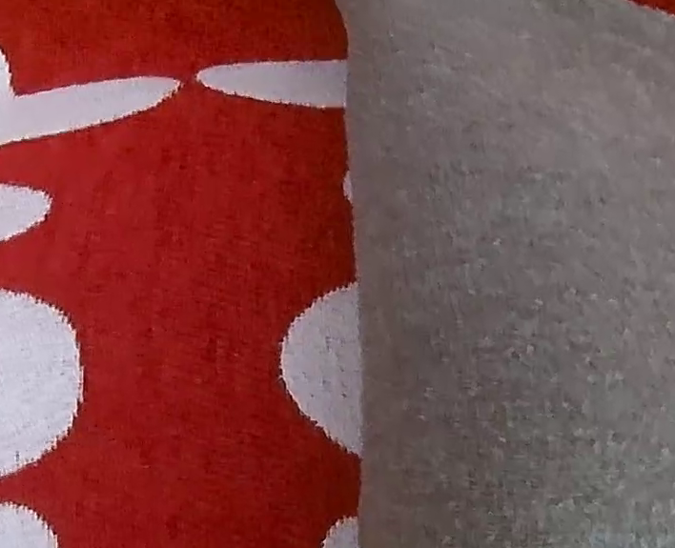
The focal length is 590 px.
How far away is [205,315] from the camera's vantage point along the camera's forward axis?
20.7 centimetres

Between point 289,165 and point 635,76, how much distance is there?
13.7 cm

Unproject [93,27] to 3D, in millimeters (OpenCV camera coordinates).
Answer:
(-115, -128, 254)

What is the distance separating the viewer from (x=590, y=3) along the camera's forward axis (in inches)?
8.57

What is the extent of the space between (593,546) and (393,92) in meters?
0.138

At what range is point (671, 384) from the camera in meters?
0.130

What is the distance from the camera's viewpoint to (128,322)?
20.6cm

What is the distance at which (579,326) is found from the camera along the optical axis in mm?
135

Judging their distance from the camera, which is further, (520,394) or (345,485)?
(345,485)

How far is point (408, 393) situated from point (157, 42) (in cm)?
21.3

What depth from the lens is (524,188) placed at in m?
0.153

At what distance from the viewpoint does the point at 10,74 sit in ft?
0.852

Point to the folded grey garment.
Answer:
(628,403)

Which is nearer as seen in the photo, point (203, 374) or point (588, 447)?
point (588, 447)

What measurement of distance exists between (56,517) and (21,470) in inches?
0.92

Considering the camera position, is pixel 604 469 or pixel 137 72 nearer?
pixel 604 469

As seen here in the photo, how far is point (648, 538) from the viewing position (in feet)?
0.376

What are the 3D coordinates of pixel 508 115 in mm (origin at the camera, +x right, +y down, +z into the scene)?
(49, -49, 166)
